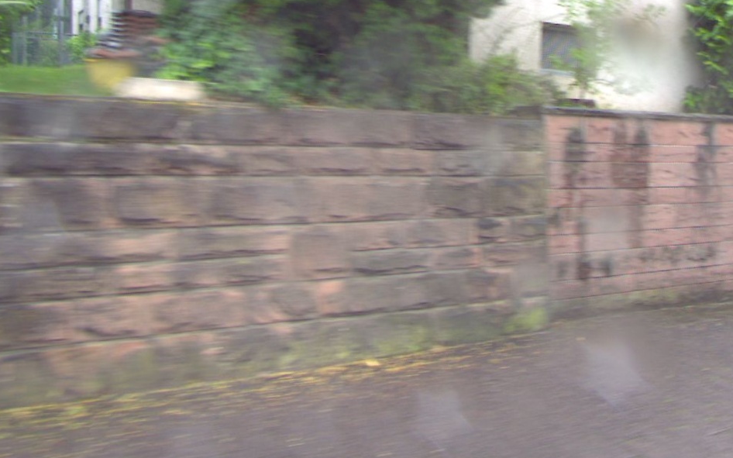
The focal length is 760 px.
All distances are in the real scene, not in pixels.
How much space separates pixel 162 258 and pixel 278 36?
1578 mm

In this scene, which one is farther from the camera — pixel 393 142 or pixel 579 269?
pixel 579 269

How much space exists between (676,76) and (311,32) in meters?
4.75

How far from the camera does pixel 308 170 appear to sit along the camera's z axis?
14.7 feet

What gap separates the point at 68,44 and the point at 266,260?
48.8 ft

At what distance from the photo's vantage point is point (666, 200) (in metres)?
6.13

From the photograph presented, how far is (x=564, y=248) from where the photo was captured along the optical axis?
5637mm

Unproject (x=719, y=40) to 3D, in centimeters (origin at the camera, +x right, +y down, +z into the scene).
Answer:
(356, -182, 756)

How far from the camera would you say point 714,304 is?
6.37m

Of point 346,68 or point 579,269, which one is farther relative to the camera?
point 579,269

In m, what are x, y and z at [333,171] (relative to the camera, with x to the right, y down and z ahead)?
(-0.20, -0.33, 4.58)

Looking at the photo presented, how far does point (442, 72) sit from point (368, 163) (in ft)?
4.87

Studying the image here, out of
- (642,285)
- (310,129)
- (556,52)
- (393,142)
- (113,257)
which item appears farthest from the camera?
(556,52)

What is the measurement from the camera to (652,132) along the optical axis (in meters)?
5.97

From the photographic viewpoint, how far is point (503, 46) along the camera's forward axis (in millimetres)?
6755

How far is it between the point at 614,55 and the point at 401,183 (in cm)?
363

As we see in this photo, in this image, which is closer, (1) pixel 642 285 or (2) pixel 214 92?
(2) pixel 214 92

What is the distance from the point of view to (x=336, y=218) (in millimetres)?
4571

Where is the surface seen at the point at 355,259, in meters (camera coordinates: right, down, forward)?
(-0.07, 0.18, 4.66)

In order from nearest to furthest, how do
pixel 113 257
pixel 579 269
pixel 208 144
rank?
pixel 113 257, pixel 208 144, pixel 579 269

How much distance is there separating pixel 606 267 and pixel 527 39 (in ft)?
7.22

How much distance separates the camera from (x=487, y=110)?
5.71 metres

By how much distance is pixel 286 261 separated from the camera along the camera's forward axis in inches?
174
